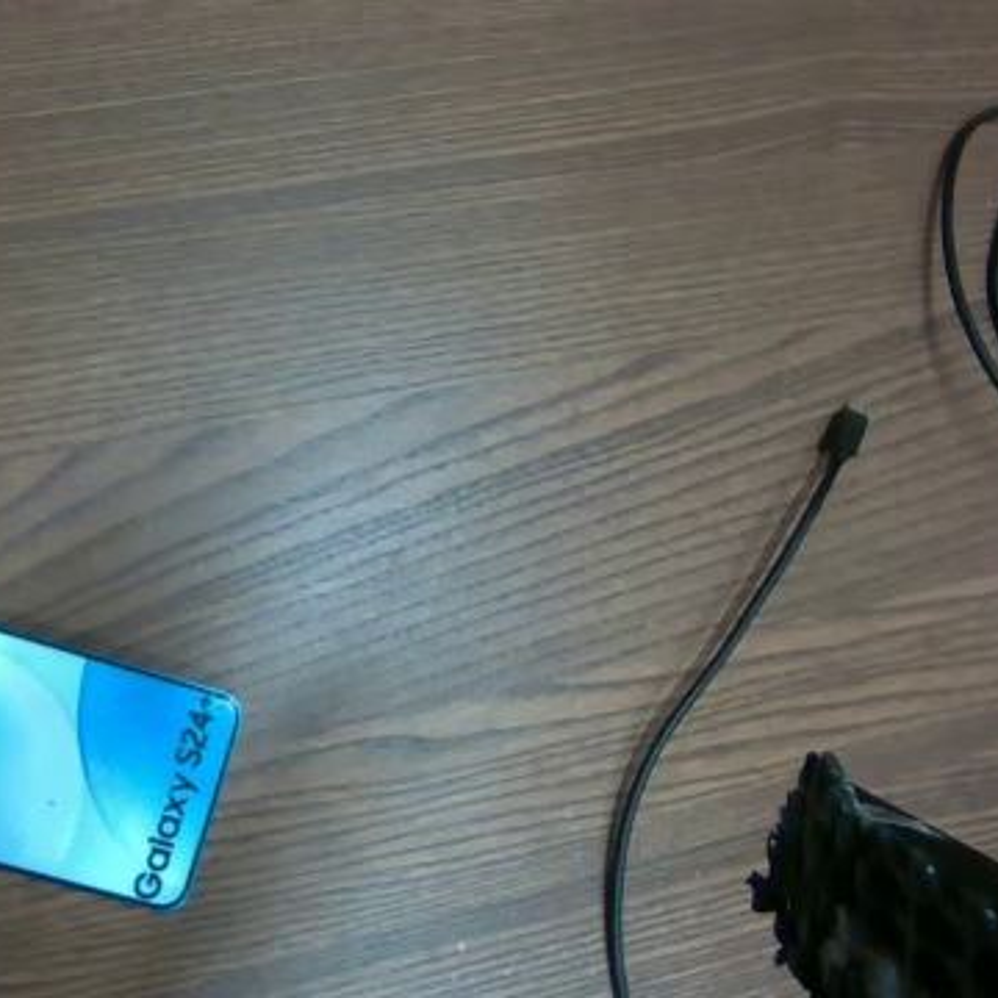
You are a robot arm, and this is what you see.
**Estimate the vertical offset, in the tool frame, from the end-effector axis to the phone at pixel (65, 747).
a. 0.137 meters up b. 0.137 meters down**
b. 0.137 meters down

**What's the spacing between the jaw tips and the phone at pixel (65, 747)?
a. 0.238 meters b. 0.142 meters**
a. 0.238 meters

